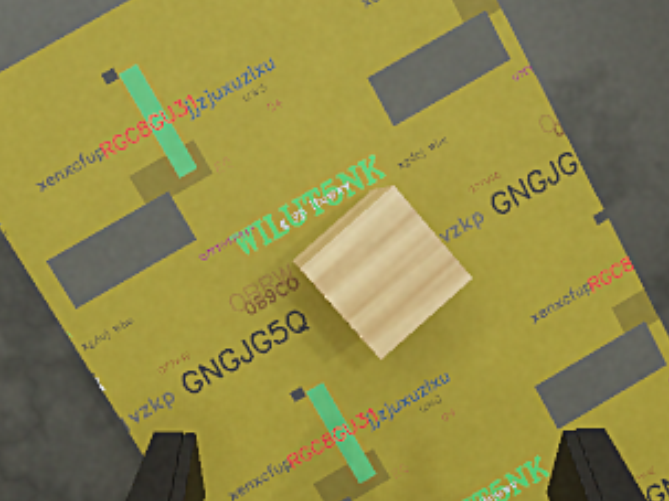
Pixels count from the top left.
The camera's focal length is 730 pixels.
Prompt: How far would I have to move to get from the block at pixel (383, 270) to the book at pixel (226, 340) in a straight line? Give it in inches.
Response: around 2.4 in

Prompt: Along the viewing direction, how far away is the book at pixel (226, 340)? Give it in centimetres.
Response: around 23.0 cm

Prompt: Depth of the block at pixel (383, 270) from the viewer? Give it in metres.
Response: around 0.201 m

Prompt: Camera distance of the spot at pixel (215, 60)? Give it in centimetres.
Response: around 22.6 cm

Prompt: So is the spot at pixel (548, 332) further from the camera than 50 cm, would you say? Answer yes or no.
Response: no

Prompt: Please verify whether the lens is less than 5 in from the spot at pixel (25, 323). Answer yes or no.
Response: no

